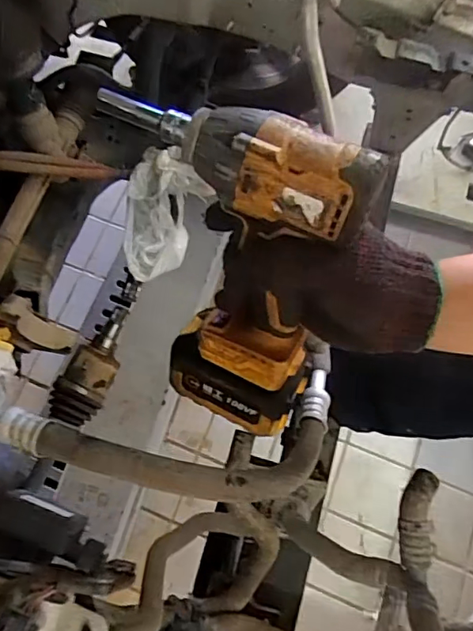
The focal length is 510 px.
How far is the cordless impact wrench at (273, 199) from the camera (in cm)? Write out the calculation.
Opposite edges: (250, 107), (250, 433)
Real size across the view ≈ 26.1 cm
Size in pixels = 433 − 107 = 326 px
Distance from the camera = focal length × real size ÷ size in pixels = 510 × 26.1 ÷ 326 = 40.8 cm
